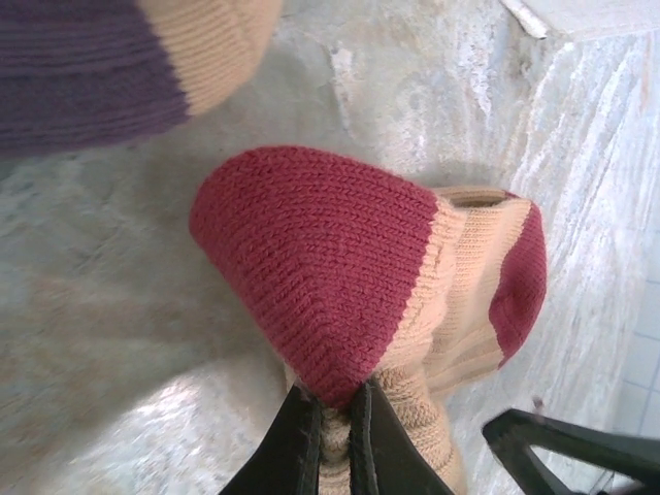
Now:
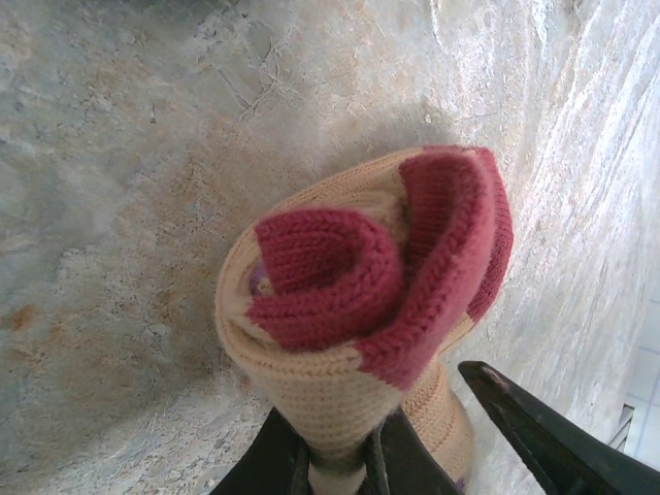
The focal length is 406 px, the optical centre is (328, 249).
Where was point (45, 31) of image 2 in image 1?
out of view
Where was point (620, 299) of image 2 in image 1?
[597, 344]
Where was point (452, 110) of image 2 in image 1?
hidden
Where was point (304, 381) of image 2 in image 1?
moved
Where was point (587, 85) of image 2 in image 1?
[543, 145]
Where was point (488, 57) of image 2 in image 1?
[418, 140]
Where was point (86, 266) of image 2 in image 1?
out of view
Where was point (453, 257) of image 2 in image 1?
moved
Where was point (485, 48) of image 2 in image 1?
[413, 132]
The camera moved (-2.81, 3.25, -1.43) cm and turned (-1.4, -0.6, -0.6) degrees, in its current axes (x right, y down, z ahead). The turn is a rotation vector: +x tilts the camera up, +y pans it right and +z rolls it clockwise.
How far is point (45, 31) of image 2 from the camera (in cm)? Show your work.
In image 1: out of view, so can't triangulate
Depth by eye ≈ 6.7 cm
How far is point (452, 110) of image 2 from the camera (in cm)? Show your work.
In image 1: hidden, so can't triangulate
Depth by eye ≈ 14.5 cm
